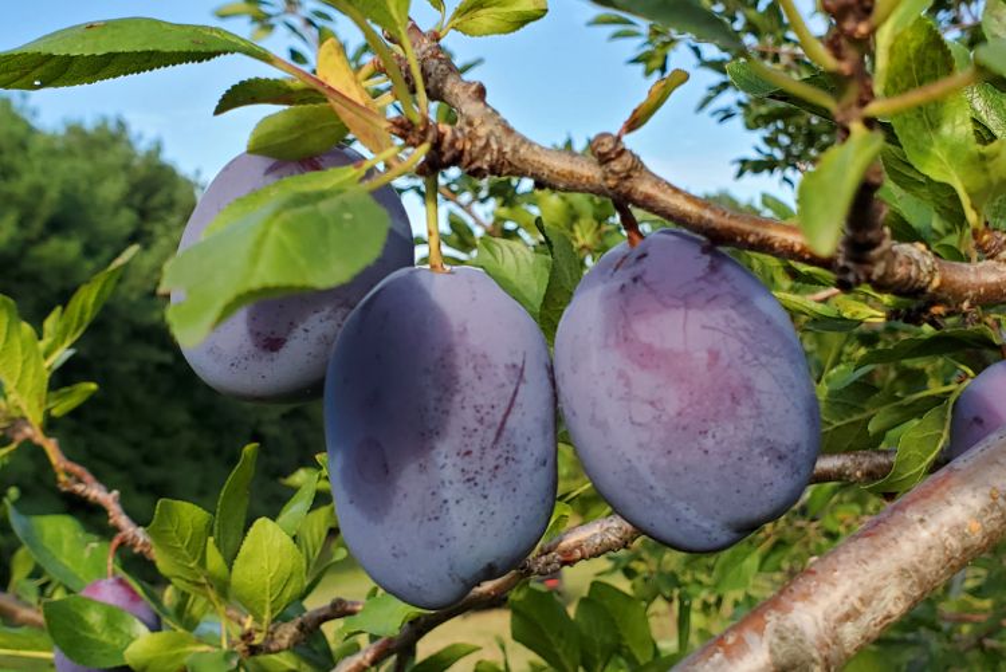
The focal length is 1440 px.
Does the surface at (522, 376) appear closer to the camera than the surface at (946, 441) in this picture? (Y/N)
Y
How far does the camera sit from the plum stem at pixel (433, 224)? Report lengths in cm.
around 27 centimeters
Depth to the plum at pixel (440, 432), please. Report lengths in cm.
around 26 centimeters
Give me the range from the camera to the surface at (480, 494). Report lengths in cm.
around 26 centimeters
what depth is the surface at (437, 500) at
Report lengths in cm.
around 26 centimeters
